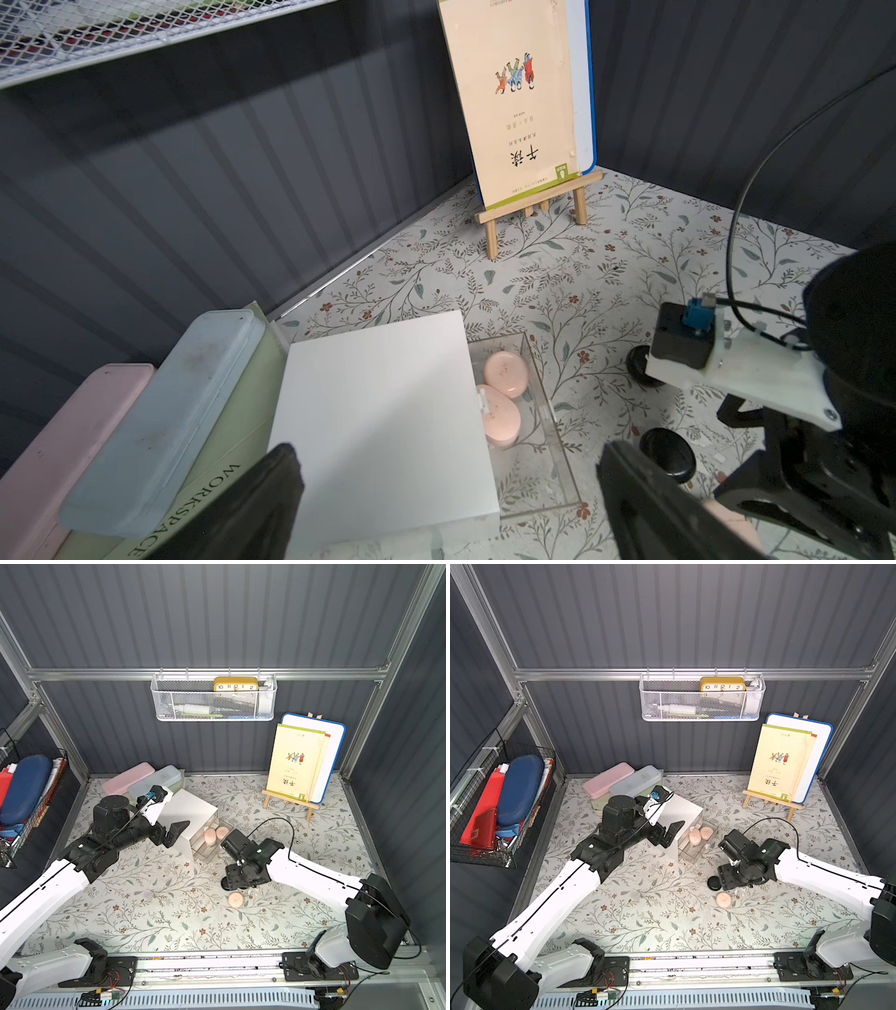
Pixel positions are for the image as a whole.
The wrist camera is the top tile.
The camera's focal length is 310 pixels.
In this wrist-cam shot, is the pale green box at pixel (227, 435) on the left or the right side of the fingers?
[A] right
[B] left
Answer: [B]
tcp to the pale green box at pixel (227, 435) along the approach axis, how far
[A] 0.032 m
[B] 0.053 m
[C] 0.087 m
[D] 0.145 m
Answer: [D]
